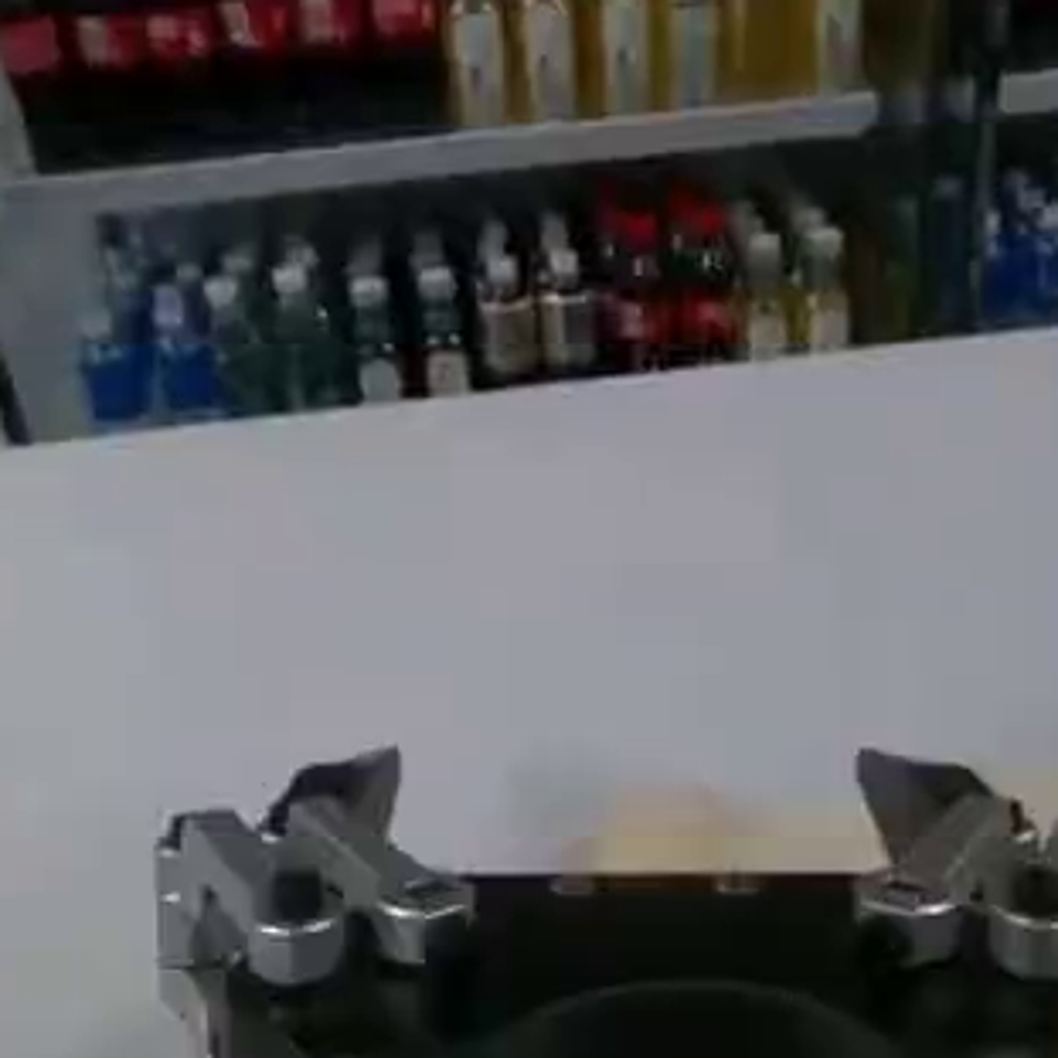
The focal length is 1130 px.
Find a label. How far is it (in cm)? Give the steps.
Location: (474, 39)
Opposite edges: (472, 12), (482, 124)
Size in the image = √((482 - 472)² + (124 - 12)²) = 112 px
Actual size ≈ 10.5 cm
Distance = focal length × actual size / size in the image = 1130 × 10.5 / 112 = 105.9 cm
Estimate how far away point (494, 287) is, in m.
1.223
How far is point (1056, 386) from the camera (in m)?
0.425
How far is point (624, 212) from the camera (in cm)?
123.6
